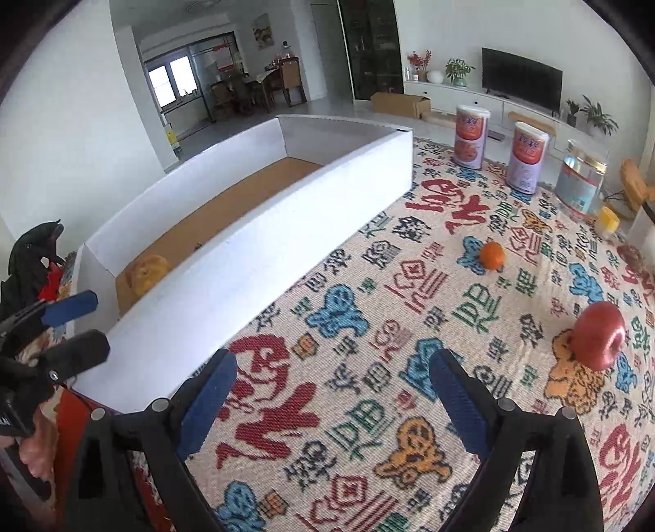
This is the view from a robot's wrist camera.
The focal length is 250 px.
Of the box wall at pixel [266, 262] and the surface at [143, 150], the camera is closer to the box wall at pixel [266, 262].
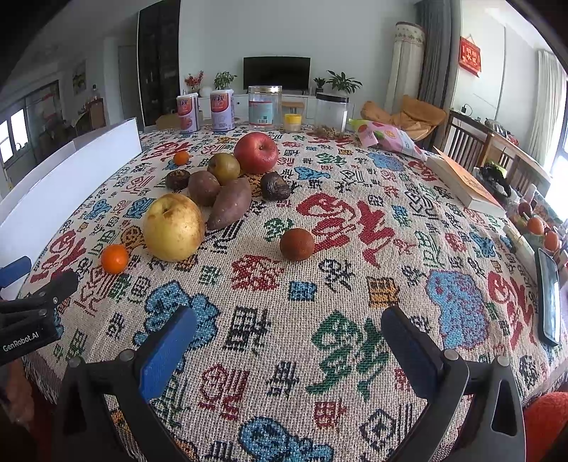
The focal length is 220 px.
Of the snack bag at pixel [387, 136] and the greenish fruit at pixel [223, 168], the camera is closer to the greenish fruit.
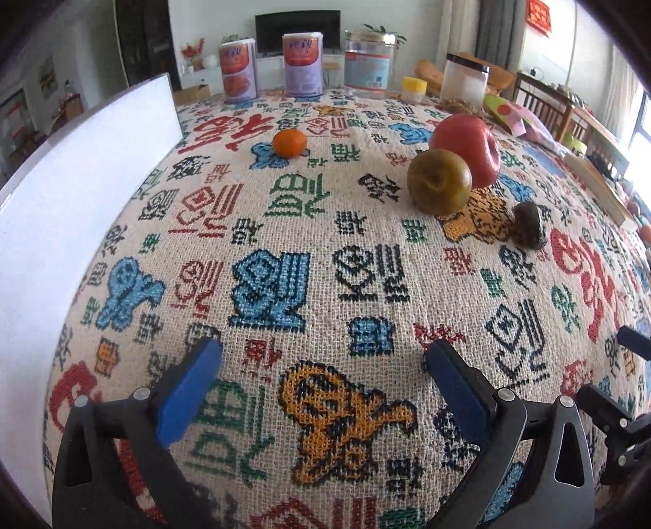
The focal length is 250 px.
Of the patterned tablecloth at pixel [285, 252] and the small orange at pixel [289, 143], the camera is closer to the patterned tablecloth.
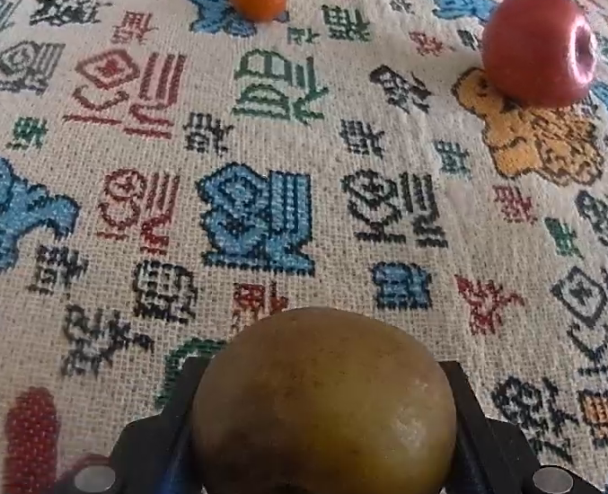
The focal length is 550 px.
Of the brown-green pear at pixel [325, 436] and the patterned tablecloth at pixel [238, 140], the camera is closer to the brown-green pear.
